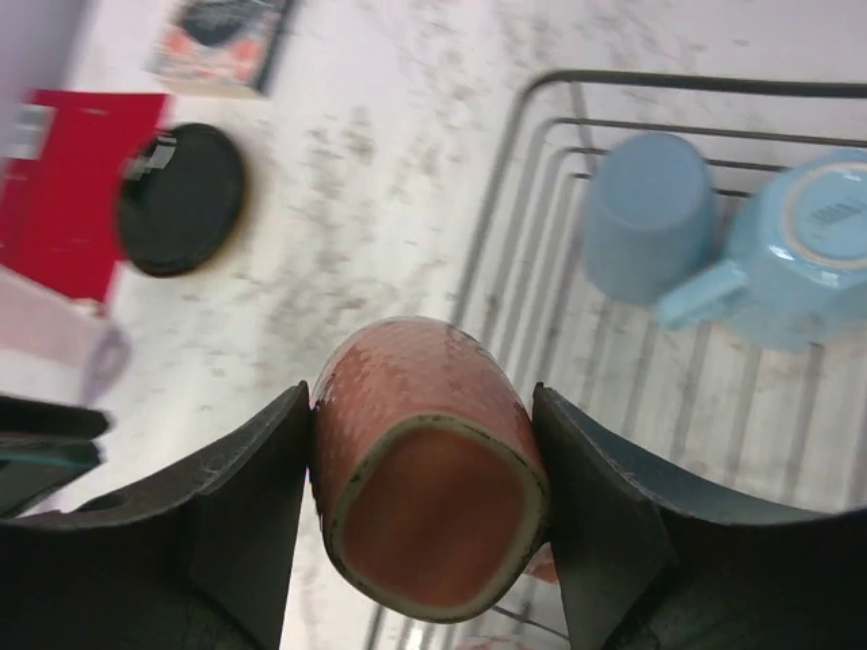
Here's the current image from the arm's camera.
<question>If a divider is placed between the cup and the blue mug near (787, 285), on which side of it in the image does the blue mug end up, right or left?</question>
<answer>right</answer>
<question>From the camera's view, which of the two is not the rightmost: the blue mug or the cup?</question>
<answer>the cup</answer>
